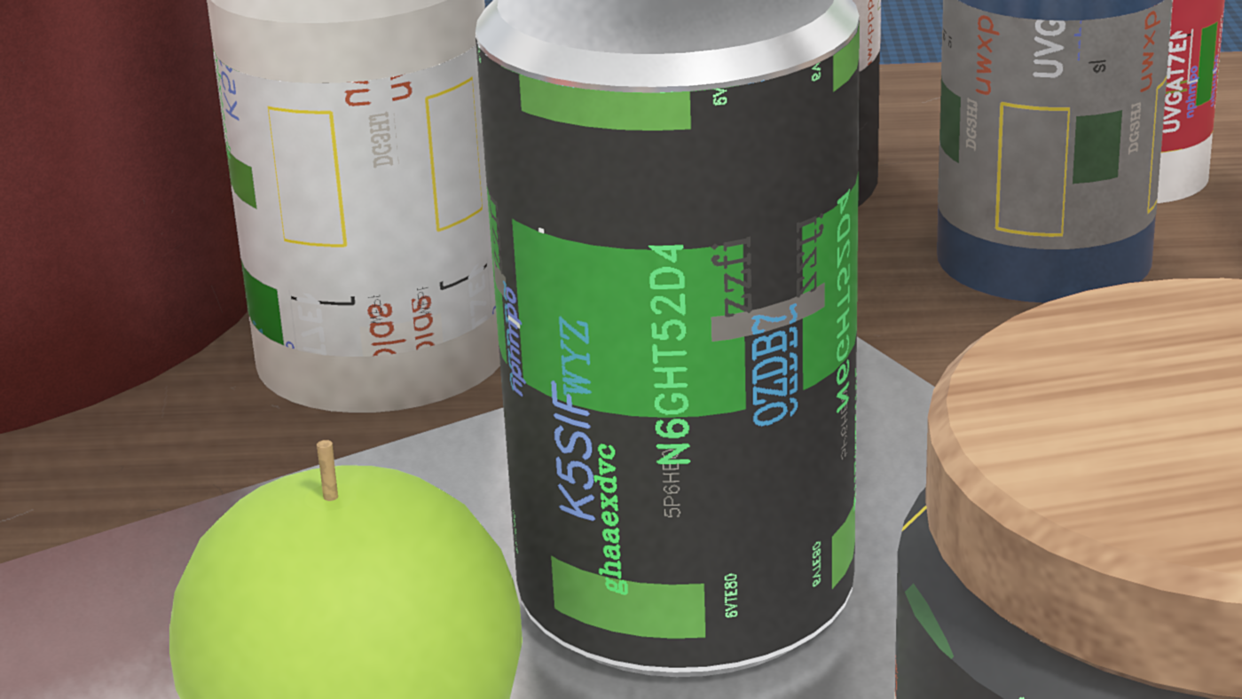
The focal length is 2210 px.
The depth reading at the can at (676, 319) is 0.372 meters.
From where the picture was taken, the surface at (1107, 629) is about 0.221 meters away.
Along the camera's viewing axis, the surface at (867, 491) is 0.466 meters out.
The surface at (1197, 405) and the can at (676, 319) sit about 0.140 meters from each other.
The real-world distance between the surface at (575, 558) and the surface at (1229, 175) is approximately 0.300 meters.
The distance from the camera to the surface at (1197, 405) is 0.243 meters.
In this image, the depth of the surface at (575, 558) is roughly 0.402 meters.
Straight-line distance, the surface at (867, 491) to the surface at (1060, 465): 0.234 meters.
